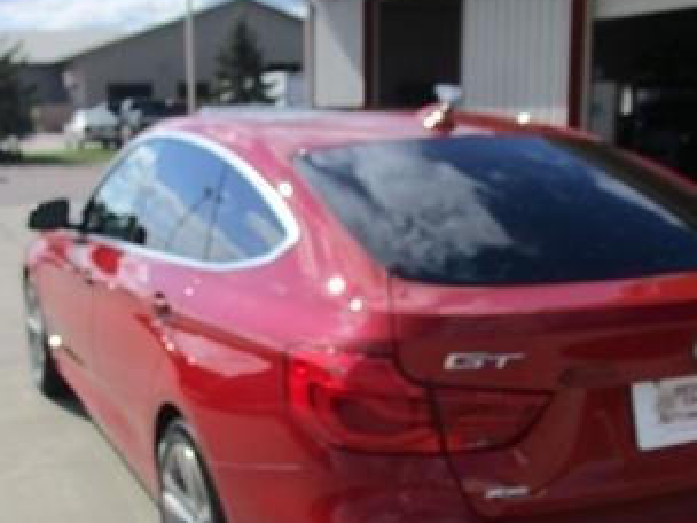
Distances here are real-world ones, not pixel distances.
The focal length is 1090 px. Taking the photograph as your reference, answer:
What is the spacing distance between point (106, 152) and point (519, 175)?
36246 millimetres

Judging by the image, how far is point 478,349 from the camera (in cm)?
246

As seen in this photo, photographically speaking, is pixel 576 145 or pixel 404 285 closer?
pixel 404 285

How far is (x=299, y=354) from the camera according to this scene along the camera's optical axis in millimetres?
2641

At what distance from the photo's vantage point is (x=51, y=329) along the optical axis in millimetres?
5563

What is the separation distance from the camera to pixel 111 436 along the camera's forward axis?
14.6ft

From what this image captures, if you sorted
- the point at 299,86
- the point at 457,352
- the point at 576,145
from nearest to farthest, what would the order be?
the point at 457,352
the point at 576,145
the point at 299,86

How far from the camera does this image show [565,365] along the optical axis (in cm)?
249

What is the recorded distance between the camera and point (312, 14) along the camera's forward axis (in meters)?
19.8

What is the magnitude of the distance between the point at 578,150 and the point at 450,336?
1.46m

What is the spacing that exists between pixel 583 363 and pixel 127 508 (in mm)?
2564

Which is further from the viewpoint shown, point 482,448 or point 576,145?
point 576,145

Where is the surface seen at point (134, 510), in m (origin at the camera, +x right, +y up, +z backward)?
(-0.89, -1.03, -4.43)

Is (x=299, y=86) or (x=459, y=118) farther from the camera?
(x=299, y=86)

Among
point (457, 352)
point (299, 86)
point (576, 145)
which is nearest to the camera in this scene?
point (457, 352)

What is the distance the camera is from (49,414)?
19.0 feet

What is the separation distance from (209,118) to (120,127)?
36147 mm

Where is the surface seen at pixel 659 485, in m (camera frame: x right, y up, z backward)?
(0.73, -0.53, -2.60)

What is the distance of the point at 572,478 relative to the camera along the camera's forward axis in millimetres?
2520

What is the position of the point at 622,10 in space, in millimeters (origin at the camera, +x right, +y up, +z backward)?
(2987, 2731, -12472)

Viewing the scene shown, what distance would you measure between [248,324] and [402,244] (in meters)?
0.46

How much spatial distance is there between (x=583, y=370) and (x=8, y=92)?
34.2 metres

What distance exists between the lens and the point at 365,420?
2.48m
